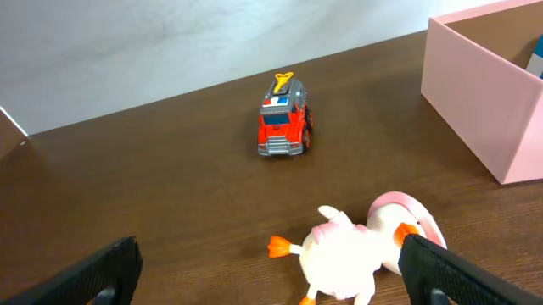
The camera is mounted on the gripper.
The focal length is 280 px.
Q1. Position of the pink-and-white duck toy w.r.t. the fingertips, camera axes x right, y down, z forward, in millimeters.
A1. (51, 35, 96)

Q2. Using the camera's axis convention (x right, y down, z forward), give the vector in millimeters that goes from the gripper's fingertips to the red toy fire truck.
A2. (17, -63, 231)

